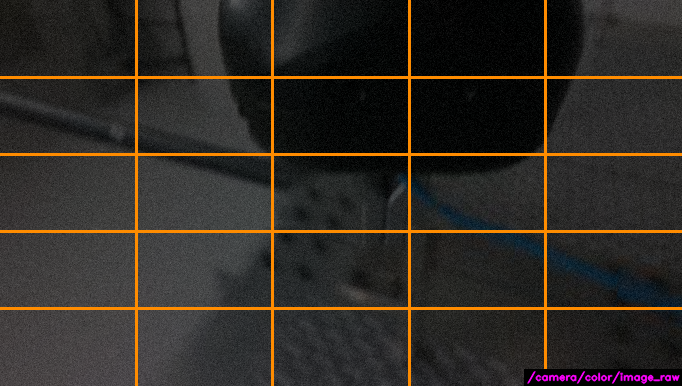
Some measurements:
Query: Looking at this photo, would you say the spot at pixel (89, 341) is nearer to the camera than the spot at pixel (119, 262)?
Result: Yes.
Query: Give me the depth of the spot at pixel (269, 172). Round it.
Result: ~0.52 metres.
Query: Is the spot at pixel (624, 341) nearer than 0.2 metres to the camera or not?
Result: No.
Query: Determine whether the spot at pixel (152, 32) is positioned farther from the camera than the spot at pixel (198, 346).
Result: Yes.
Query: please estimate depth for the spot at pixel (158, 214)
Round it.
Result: ~1.48 metres.
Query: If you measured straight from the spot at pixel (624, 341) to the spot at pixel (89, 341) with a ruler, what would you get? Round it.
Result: ~1.14 metres.
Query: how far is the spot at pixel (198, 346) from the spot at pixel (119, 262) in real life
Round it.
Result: ~1.13 metres.
